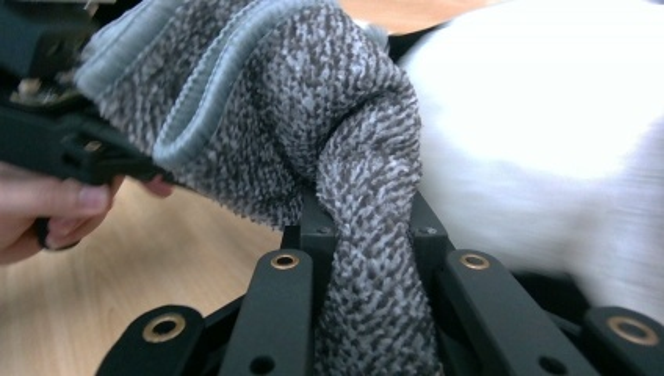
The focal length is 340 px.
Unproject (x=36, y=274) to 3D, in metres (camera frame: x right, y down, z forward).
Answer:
(-0.273, 0.081, 0.313)

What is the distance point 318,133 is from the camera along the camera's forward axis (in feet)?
0.272

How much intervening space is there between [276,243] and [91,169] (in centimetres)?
12.6

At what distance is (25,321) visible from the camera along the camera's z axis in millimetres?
280

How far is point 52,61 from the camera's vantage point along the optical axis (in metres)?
0.175

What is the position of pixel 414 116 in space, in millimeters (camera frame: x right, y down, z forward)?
(20, -17, 82)

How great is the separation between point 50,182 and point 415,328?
0.610 feet

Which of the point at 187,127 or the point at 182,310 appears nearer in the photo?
the point at 182,310

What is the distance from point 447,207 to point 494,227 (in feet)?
0.065

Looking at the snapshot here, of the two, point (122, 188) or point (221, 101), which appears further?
point (122, 188)

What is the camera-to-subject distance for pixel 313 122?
8.1 centimetres

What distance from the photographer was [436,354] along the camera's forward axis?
67mm

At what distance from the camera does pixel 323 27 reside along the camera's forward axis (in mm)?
80

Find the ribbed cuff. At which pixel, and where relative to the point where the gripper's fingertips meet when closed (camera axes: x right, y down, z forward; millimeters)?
(180,101), offset (-45, -28, -30)

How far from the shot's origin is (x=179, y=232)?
0.289 metres

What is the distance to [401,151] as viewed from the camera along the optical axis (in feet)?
0.264

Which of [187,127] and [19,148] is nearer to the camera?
[187,127]

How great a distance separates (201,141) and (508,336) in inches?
2.88
